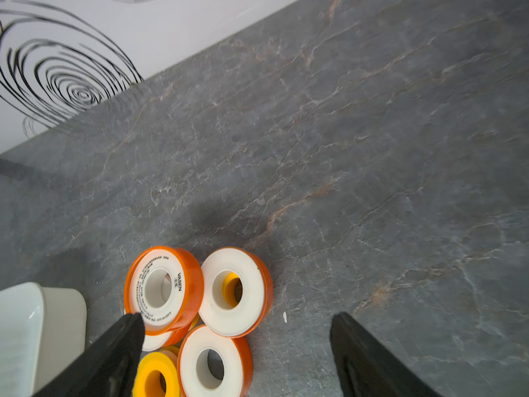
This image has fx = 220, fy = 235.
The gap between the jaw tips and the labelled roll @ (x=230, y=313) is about 11 centimetres.
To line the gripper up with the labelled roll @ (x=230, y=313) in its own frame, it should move 1 centimetre left and 8 centimetres down.
